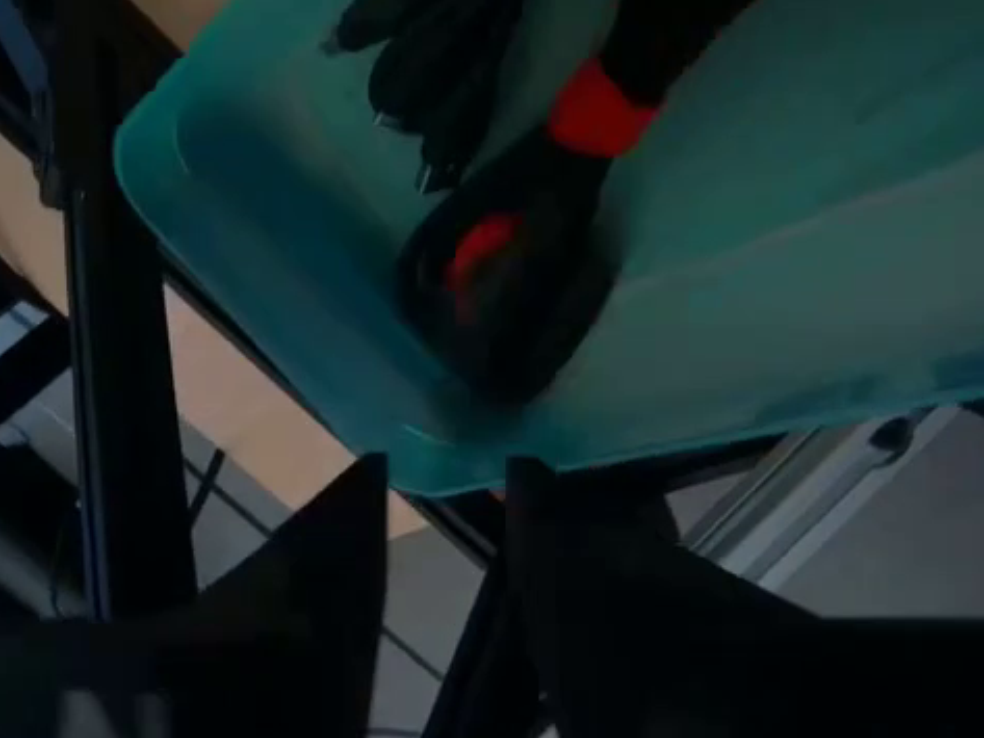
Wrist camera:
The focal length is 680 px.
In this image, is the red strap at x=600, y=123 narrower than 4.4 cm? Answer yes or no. Yes.
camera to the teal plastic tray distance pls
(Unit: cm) Around 17 cm.
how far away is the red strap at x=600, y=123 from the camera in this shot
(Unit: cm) Around 17 cm.
